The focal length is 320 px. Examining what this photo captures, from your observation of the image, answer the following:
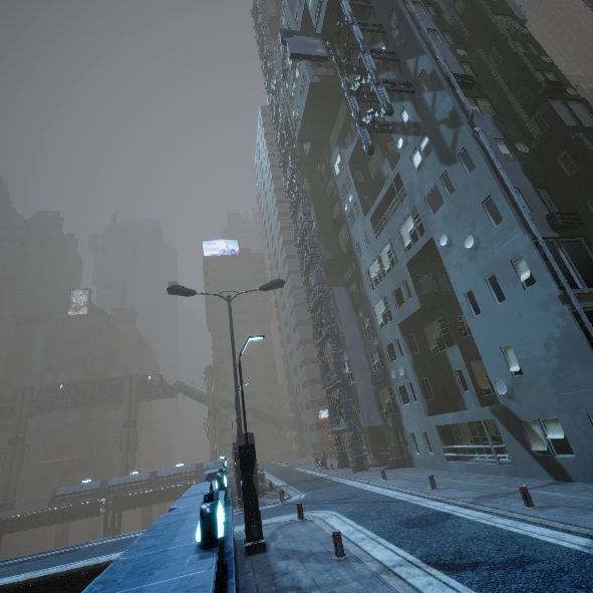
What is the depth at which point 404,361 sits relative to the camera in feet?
70.7

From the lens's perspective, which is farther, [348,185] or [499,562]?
[348,185]

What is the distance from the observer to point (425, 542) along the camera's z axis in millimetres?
8424

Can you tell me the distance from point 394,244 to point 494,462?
13313 millimetres

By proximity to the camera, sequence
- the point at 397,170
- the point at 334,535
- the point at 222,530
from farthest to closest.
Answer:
the point at 397,170
the point at 334,535
the point at 222,530

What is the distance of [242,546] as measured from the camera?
10.7 metres

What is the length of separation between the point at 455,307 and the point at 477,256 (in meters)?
5.63

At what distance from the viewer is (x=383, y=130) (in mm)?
20758

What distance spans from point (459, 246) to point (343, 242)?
591 inches

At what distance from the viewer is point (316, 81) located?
27.3 meters

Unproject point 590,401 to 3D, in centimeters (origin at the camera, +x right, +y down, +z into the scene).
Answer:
(978, 350, 1089)

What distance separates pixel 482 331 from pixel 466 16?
22.1 metres

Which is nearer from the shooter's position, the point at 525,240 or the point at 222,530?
the point at 222,530

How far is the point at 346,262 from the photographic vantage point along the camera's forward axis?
3072cm

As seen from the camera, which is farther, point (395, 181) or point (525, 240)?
point (395, 181)

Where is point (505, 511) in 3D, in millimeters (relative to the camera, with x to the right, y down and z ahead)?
(6264, 6448, 9774)

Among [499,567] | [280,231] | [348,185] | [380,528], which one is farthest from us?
[280,231]

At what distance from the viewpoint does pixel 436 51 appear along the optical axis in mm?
16984

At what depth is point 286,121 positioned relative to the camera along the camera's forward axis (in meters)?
36.8

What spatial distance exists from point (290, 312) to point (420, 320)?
33.9 meters

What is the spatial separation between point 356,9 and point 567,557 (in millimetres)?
30588

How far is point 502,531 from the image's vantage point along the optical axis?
834 centimetres

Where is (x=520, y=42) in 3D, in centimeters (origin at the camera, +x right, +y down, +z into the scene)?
(1394, -1585, 2034)
